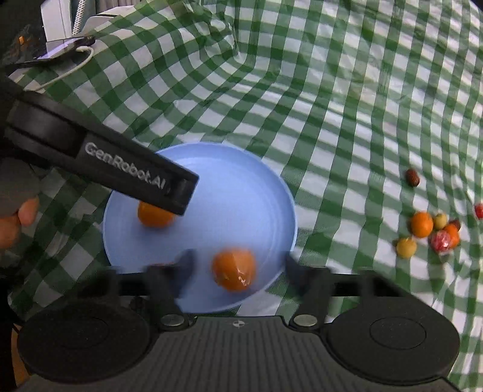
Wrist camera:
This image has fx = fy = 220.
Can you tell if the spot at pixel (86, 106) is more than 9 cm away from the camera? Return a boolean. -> true
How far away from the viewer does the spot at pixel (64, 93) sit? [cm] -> 19.2
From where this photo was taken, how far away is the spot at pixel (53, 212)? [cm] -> 20.0
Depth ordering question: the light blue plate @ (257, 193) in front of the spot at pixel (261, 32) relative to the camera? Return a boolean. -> true
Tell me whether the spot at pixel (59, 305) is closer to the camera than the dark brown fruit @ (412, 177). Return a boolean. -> true
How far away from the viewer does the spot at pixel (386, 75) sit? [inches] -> 14.1
